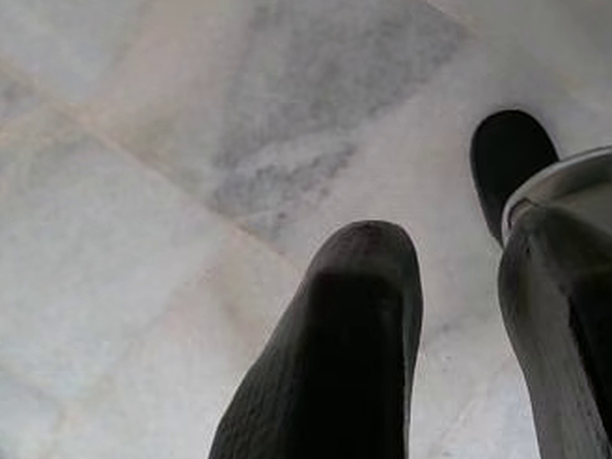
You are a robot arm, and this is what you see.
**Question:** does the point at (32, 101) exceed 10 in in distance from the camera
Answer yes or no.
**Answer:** Yes.

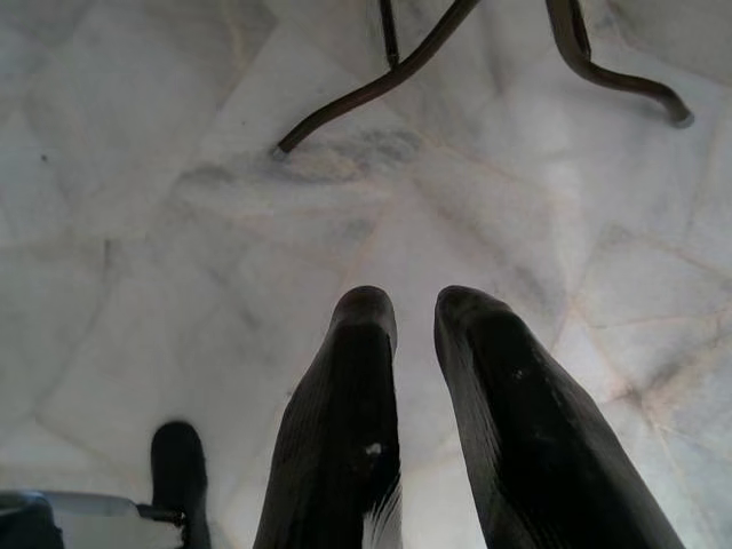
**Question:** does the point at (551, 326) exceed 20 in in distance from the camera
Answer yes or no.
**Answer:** Yes.

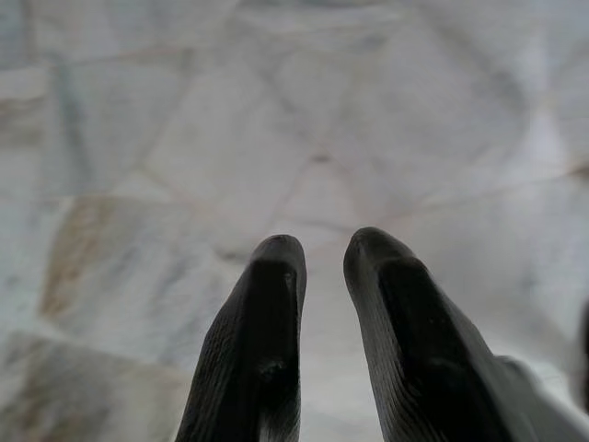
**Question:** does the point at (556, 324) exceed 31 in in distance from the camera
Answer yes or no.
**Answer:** No.

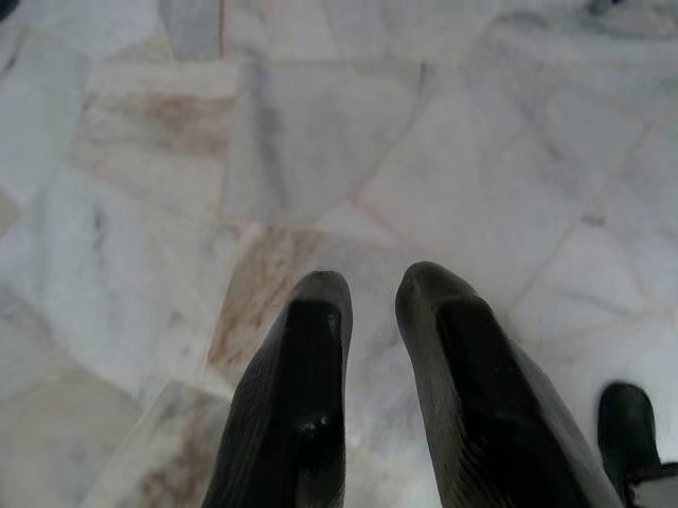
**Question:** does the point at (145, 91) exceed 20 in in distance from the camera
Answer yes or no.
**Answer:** Yes.

